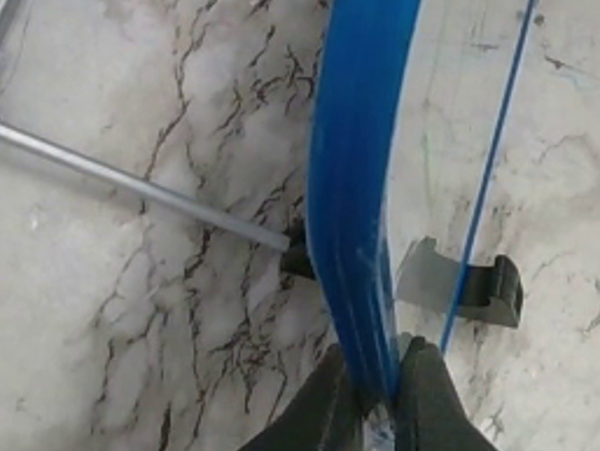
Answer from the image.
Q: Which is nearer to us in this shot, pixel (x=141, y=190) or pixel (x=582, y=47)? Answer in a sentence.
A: It's pixel (x=141, y=190).
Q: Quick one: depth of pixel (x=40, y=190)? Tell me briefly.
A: 26.0 cm, roughly.
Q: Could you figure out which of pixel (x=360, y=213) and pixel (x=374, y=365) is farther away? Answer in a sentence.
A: My answer is pixel (x=374, y=365).
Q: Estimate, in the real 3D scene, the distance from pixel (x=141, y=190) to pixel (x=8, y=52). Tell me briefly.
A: Roughly 5.3 cm in a straight line.
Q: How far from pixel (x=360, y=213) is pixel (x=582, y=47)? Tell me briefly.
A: Roughly 25.7 cm.
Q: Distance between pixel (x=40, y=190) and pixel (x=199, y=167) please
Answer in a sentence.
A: I get 4.4 cm.
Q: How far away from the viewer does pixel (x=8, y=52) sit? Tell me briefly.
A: Estimated at 26.7 cm.
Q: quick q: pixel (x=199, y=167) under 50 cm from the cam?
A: yes
